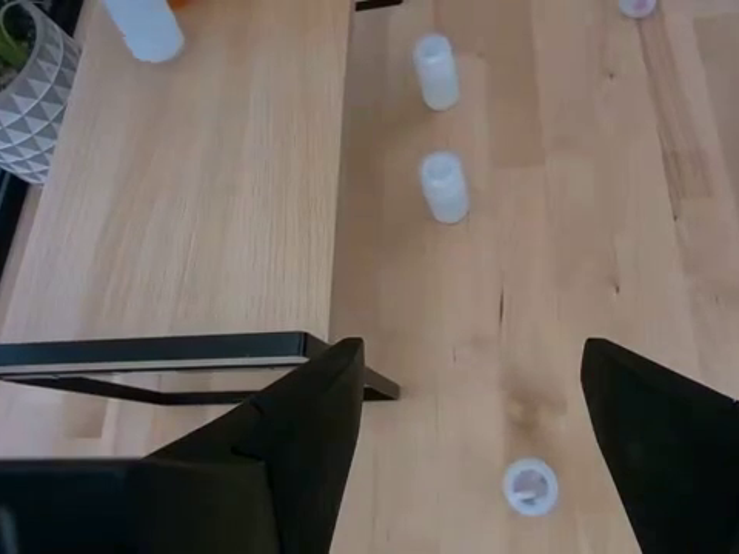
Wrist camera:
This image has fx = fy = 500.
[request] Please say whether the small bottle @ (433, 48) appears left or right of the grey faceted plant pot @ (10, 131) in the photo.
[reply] Right.
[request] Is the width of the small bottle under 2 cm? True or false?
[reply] False.
